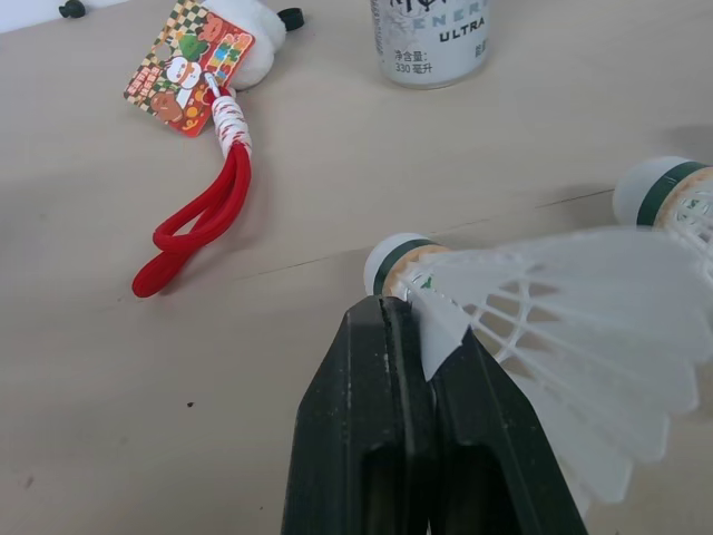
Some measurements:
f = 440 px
Question: does the surface at [294, 174] exceed 10 centimetres in distance from the camera
Return a boolean.
Answer: True

Question: does the shuttlecock at pixel [535, 300] exceed 6 centimetres in distance from the camera
Return a boolean.
Answer: True

Question: does the surface at [695, 365] exceed 30 centimetres in distance from the camera
Return a boolean.
Answer: False

Question: does the surface at [392, 368] exceed 5 centimetres in distance from the camera
Return a boolean.
Answer: True

Question: does the surface at [263, 495] exceed 18 centimetres in distance from the camera
Return a boolean.
Answer: False

